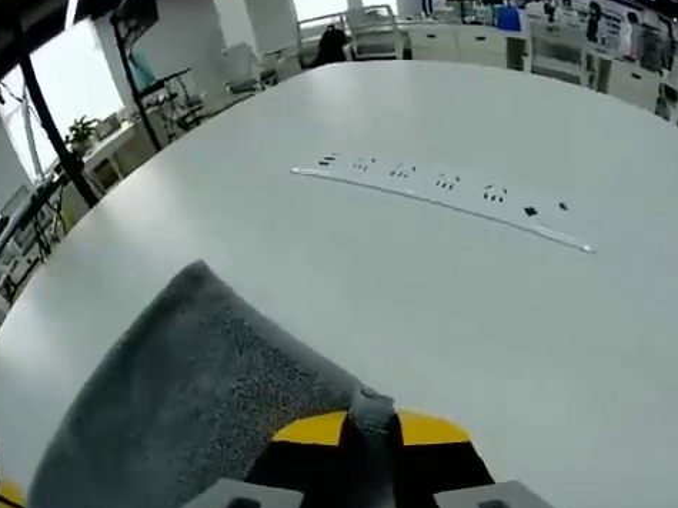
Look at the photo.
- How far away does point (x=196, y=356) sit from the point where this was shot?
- 142 millimetres
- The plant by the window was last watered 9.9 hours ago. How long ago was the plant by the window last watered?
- It was last watered 9.9 hours ago.
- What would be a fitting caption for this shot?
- A robotic helper at work in a bright, busy room.
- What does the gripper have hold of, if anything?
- It is holding a grey cloth.
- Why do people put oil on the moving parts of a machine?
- Oil reduces friction, so the parts move smoothly and wear out more slowly.
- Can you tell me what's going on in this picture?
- A gripper with yellow and black fingers holds a grey cloth over a large white surface, with a cluttered, bright room of desks and chairs in the background.
